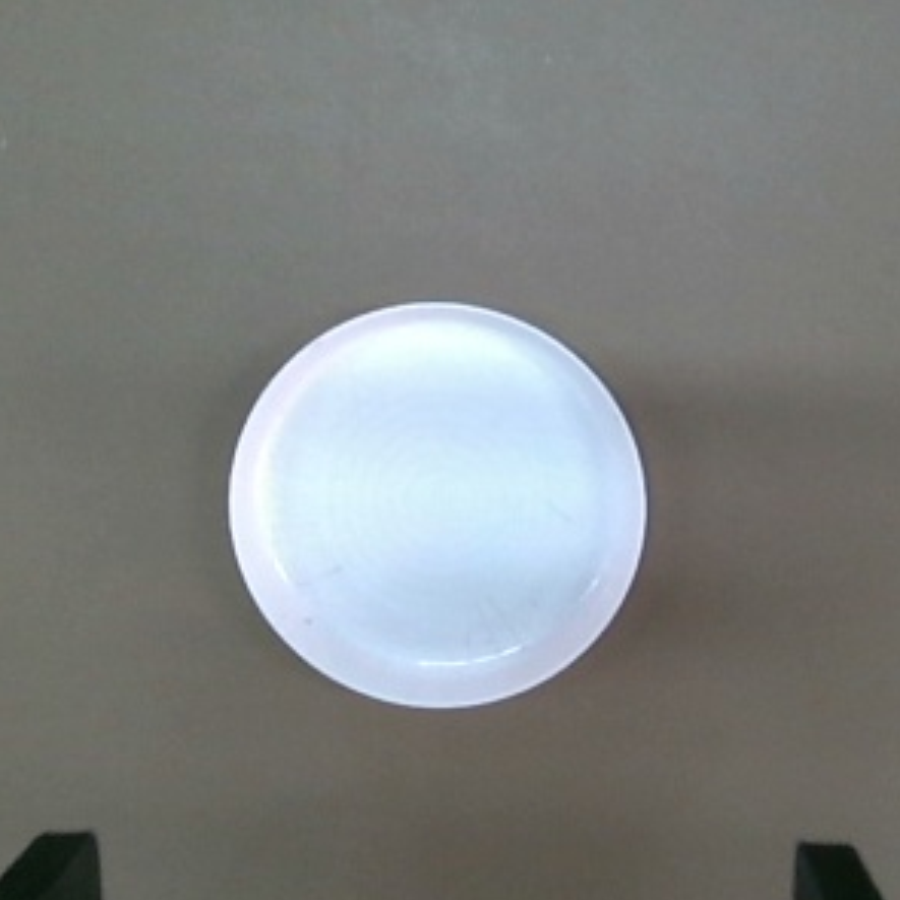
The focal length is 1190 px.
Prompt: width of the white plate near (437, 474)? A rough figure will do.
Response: roughly 18 centimeters

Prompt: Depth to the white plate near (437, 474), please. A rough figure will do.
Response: roughly 54 centimeters

